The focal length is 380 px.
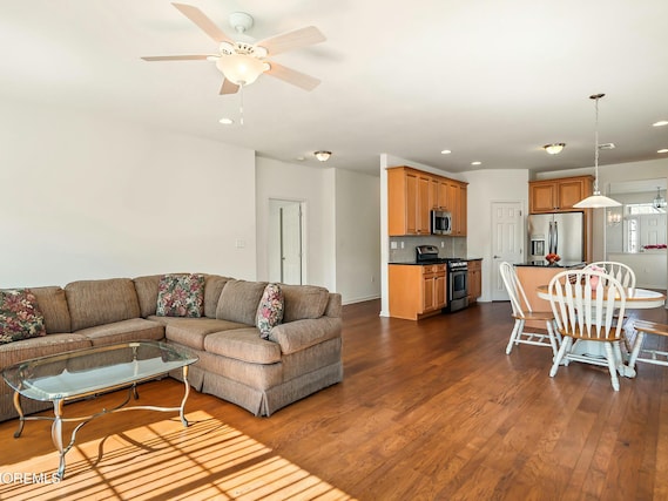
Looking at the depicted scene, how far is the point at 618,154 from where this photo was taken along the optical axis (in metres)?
6.39

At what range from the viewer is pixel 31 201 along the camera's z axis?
3687 millimetres

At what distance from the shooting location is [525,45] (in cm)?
272

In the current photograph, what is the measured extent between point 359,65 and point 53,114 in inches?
127

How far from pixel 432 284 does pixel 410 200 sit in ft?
4.58

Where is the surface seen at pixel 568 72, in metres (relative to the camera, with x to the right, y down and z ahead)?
(1.91, -1.46, 3.18)

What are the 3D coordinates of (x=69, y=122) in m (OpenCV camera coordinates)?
(-2.81, -1.36, 3.93)

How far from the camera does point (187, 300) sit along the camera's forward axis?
12.5 ft

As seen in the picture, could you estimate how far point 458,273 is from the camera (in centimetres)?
663

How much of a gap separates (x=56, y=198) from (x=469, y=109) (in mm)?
4423

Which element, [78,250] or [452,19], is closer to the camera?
[452,19]

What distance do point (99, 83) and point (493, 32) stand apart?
318cm

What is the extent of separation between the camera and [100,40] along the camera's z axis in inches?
99.5

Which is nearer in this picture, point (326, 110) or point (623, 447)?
point (623, 447)

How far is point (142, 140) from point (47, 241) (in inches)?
61.2

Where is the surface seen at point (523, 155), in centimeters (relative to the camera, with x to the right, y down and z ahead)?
(313, -158, 643)

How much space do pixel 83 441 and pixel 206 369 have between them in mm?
922

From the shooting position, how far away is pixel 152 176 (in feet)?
15.0

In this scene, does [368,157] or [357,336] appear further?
[368,157]

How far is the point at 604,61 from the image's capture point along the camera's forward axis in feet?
9.86

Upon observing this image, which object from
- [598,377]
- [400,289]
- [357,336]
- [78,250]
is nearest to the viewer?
[598,377]

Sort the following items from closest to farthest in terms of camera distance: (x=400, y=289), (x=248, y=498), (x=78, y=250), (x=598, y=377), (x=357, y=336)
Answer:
(x=248, y=498)
(x=598, y=377)
(x=78, y=250)
(x=357, y=336)
(x=400, y=289)

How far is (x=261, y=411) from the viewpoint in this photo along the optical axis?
2617mm
